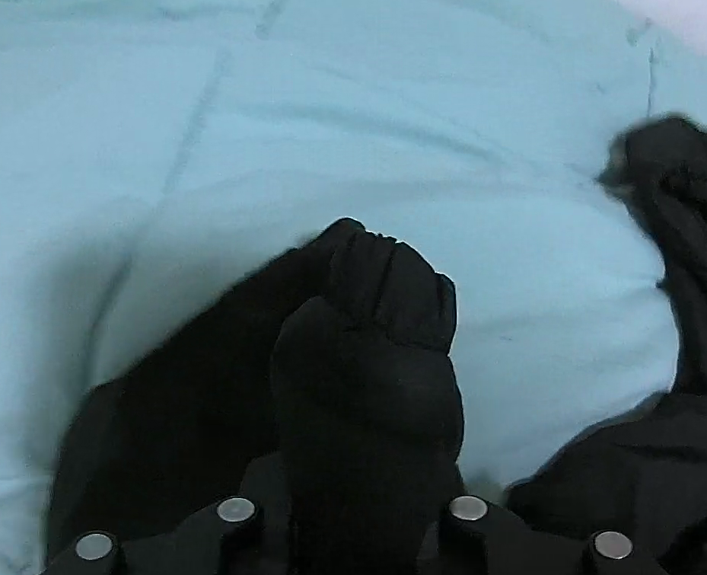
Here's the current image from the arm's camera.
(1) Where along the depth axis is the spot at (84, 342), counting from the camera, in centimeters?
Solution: 18.3 centimeters
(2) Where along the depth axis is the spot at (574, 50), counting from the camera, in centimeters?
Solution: 34.9 centimeters
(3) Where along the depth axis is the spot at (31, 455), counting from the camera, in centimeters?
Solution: 15.5 centimeters
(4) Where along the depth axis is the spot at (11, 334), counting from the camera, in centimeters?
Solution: 17.0 centimeters
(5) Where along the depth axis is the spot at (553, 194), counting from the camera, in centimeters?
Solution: 27.3 centimeters
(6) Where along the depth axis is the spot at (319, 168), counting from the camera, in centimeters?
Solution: 23.5 centimeters
